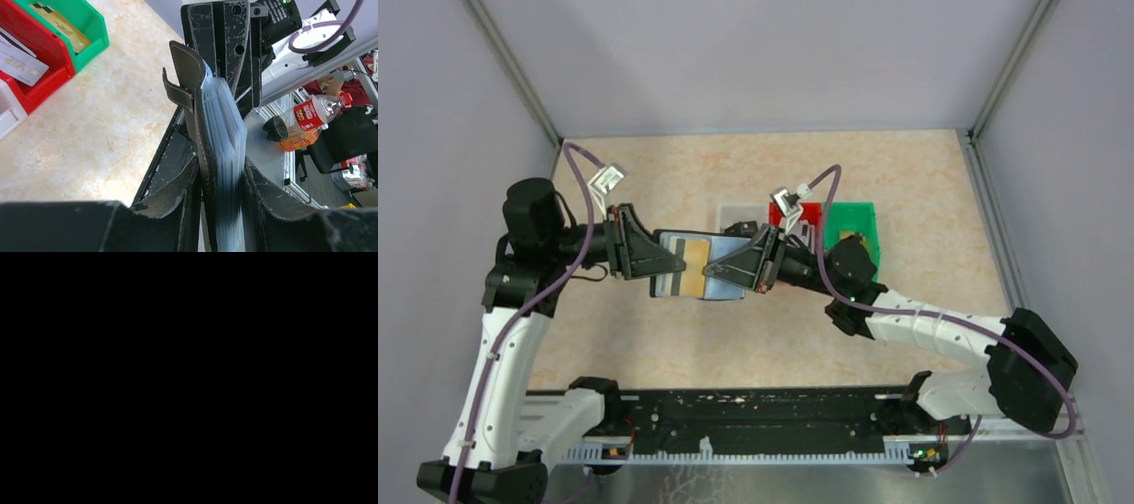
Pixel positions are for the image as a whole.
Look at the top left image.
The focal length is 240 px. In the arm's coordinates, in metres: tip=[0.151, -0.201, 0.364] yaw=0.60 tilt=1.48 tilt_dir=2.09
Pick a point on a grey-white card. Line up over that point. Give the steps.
Grey-white card: at (15, 57)
Going straight down, the gripper lands at: (67, 233)
Error right in the picture ≈ -0.169 m
Error up in the picture ≈ 0.244 m
Picture right, in the arm's axes = (cos(yaw), sin(yaw)) = (cos(0.60), sin(0.60)) = (0.825, 0.565)
Picture up, in the arm's axes = (-sin(yaw), cos(yaw)) = (-0.565, 0.825)
Move = error right × picture right + error up × picture up = -0.169 × (0.825, 0.565) + 0.244 × (-0.565, 0.825) = (-0.277, 0.106) m
Goal = tip + move = (0.151, -0.201) + (-0.277, 0.106) = (-0.126, -0.095) m
Distance to move = √((-0.277)² + 0.106²) = 0.297 m
Lined up before moving (within 0.02 m)? 0.297 ≥ 0.02, so no
